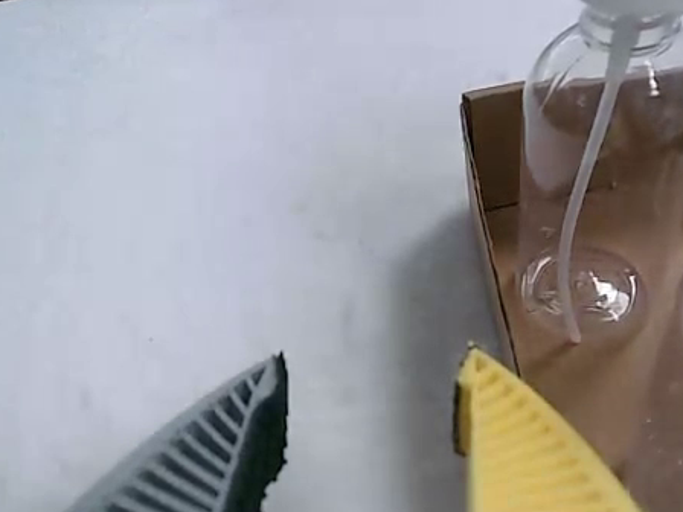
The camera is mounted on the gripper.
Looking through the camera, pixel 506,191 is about 0.314 m away.
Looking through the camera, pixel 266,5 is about 0.479 m away.
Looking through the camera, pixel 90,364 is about 0.312 m away.
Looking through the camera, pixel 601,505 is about 0.089 m away.
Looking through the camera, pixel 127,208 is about 0.375 m away.
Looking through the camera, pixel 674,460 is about 0.227 m away.
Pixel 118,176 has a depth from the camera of 0.394 m.
